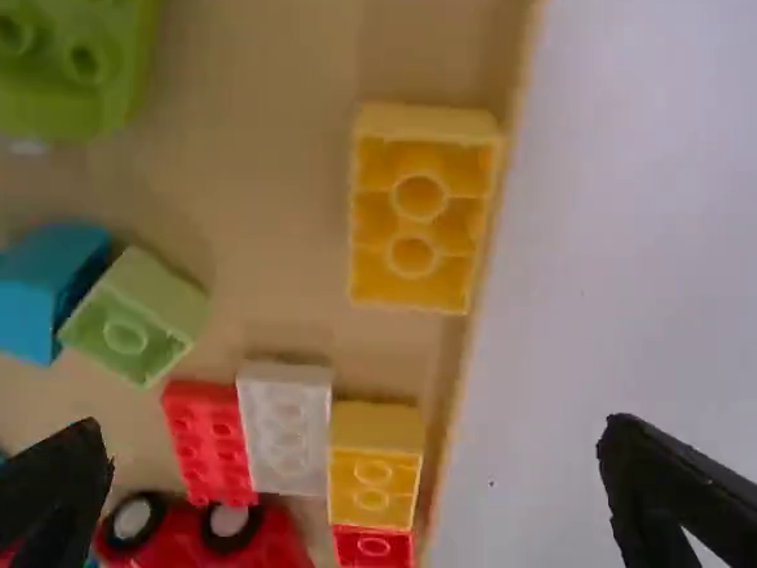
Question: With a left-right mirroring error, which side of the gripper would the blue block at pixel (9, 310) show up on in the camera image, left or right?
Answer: right

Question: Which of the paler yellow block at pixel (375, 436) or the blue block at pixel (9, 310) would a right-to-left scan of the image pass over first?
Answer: the paler yellow block

